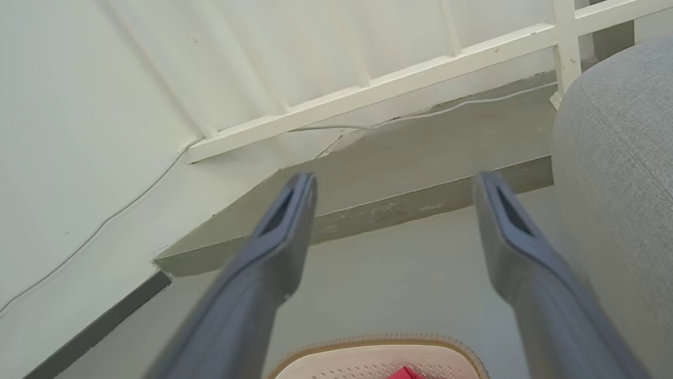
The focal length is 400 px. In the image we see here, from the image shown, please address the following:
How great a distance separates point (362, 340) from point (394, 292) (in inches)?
8.19

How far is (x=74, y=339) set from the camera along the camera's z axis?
3.072ft

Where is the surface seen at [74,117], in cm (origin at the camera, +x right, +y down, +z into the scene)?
(-50.9, -14.2, 80.3)

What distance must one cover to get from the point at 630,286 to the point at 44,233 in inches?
38.52

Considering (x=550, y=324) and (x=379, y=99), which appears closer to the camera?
(x=550, y=324)

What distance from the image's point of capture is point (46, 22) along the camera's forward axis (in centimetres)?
73.2

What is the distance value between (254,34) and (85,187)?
0.467 meters

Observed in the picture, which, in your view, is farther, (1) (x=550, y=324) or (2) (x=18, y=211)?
(2) (x=18, y=211)

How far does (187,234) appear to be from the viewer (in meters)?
1.004

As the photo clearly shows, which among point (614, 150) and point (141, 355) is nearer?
point (614, 150)

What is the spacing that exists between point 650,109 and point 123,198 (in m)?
0.943

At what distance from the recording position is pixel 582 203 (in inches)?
14.27

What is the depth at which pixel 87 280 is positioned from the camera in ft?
3.002

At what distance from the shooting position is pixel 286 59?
86.1 centimetres

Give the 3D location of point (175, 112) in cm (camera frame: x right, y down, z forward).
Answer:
(-35.5, -17.2, 89.9)

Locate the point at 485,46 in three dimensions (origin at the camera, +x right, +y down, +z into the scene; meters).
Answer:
(0.283, -0.269, 0.695)

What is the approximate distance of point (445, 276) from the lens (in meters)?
0.657

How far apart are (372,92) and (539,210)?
0.385 m

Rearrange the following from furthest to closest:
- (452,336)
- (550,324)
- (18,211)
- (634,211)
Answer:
1. (18,211)
2. (452,336)
3. (634,211)
4. (550,324)

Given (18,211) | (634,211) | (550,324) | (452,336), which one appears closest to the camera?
(550,324)

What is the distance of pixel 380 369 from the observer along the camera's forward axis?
0.496 meters

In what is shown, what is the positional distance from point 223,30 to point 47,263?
603 mm

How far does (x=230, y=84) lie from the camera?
3.091ft
